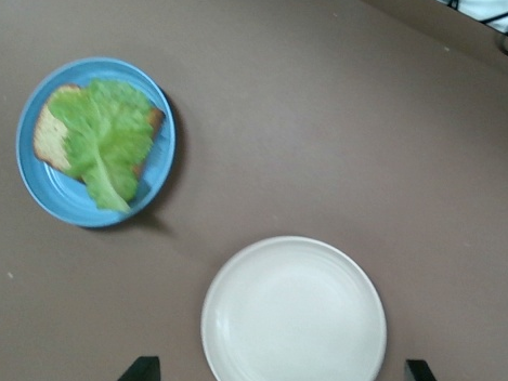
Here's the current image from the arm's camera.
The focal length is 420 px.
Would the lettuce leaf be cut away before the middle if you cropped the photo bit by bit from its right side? no
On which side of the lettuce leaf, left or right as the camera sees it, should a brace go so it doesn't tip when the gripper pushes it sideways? left
